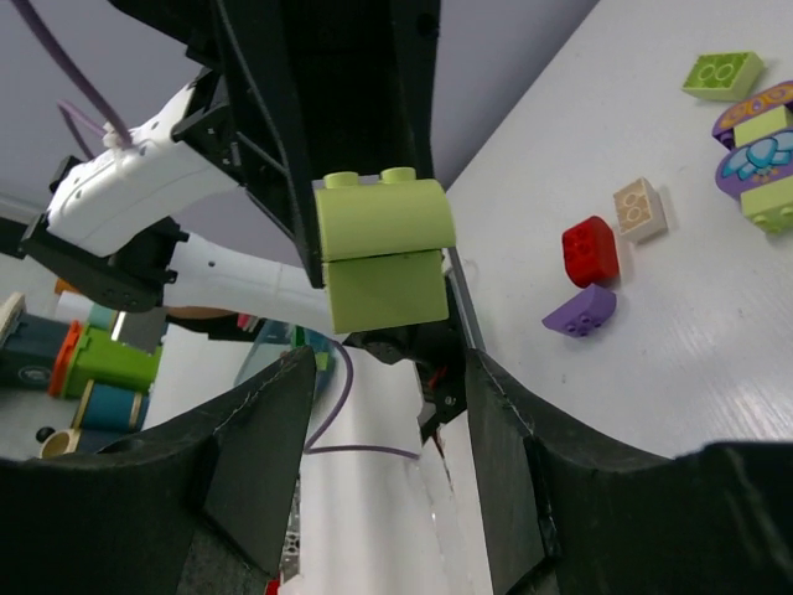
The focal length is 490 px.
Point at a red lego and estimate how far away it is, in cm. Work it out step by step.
Position in the image: (587, 242)
Opposite edges: (584, 221), (594, 282)
Span in the image = sqrt((594 - 584)**2 + (282 - 221)**2) = 62 px
Real span ~ 5.8 cm
Depth = focal length * real span / span in the image = 490 * 5.8 / 62 = 45.8 cm
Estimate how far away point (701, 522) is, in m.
0.034
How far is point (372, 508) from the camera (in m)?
0.683
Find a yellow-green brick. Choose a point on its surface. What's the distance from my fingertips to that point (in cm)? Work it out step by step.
Where the fingertips would meet: pixel (388, 355), depth ~ 14.9 cm
Yellow-green brick: pixel (720, 77), depth ~ 39.1 cm
Ahead = object depth - fingertip depth = 39.1 - 14.9 = 24.2 cm
Right of the fingertips ~ 26.1 cm
Down from the fingertips ~ -19.6 cm
Total distance = sqrt(ahead**2 + right**2 + down**2) = sqrt(24.2**2 + 26.1**2 + (-19.6)**2) = 40.6 cm
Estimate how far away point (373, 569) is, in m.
0.637
